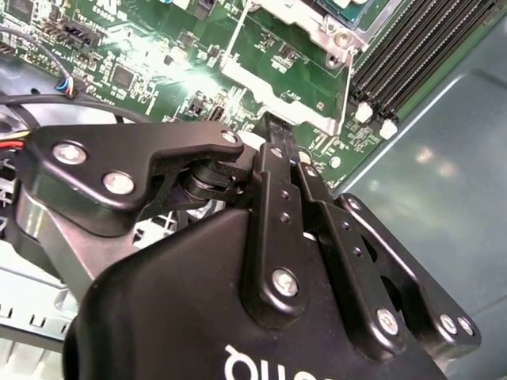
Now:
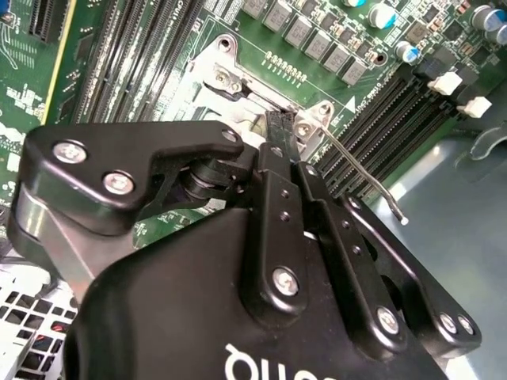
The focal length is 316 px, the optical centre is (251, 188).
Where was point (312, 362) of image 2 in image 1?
on the gripper
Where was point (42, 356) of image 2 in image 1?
hidden
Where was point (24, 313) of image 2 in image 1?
hidden
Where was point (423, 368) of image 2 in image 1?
on the gripper
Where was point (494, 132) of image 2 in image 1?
out of view
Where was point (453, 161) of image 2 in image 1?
out of view
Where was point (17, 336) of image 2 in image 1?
hidden
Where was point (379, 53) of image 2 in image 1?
out of view
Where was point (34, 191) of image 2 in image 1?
on the gripper
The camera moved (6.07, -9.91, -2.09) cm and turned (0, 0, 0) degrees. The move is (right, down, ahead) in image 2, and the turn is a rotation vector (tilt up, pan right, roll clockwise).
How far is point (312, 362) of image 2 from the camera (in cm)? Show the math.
In image 1: it moves with the camera, so can't triangulate
Depth: about 6.2 cm
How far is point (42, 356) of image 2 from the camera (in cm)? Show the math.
In image 1: hidden, so can't triangulate
Depth: about 23.0 cm
